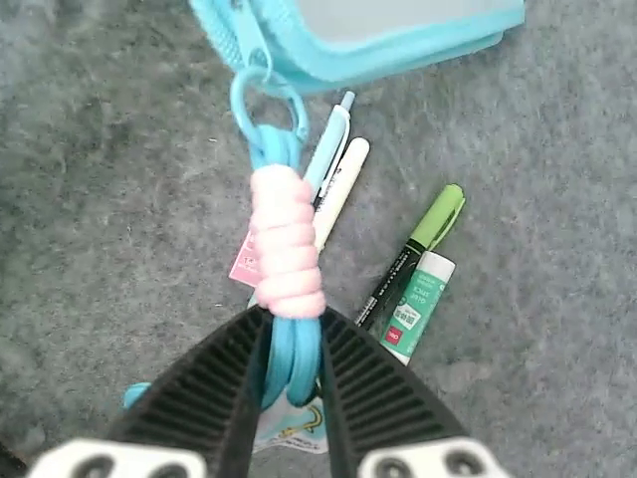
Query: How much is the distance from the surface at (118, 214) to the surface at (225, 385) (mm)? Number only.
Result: 174
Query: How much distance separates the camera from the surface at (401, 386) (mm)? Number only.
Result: 96
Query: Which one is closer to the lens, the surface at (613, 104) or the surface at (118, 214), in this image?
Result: surface at (118, 214)
